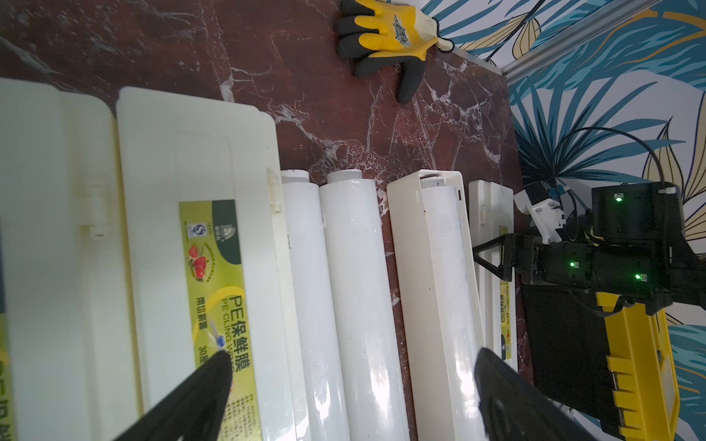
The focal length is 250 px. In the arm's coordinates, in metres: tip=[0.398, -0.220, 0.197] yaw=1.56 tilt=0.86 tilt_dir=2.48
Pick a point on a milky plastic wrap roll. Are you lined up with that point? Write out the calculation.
Milky plastic wrap roll: at (349, 196)
Spot straight below the gripper: (277, 320)
Offset right in the picture ≈ 0.076 m
Offset up in the picture ≈ 0.096 m
Picture right, in the arm's axes = (cos(yaw), sin(yaw)) = (cos(1.56), sin(1.56)) = (0.011, 1.000)
Picture up, in the arm's axes = (-sin(yaw), cos(yaw)) = (-1.000, 0.011)
Move = offset right × picture right + offset up × picture up = 0.076 × (0.011, 1.000) + 0.096 × (-1.000, 0.011) = (-0.095, 0.077) m
Target = tip + move = (0.398, -0.220) + (-0.095, 0.077) = (0.303, -0.143) m
Distance to move = √((-0.095)² + 0.077²) = 0.122 m
Lined up (within 0.02 m)? 0.122 ≥ 0.02, so no
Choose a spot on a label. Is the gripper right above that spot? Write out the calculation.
Label: at (209, 225)
Spot straight below the gripper: (277, 320)
Offset right in the picture ≈ -0.044 m
Offset up in the picture ≈ 0.056 m
Picture right, in the arm's axes = (cos(yaw), sin(yaw)) = (cos(1.56), sin(1.56)) = (0.011, 1.000)
Picture up, in the arm's axes = (-sin(yaw), cos(yaw)) = (-1.000, 0.011)
Move = offset right × picture right + offset up × picture up = -0.044 × (0.011, 1.000) + 0.056 × (-1.000, 0.011) = (-0.056, -0.043) m
Target = tip + move = (0.398, -0.220) + (-0.056, -0.043) = (0.342, -0.263) m
Distance to move = √((-0.056)² + (-0.043)²) = 0.071 m
Lined up (within 0.02 m)? 0.071 ≥ 0.02, so no
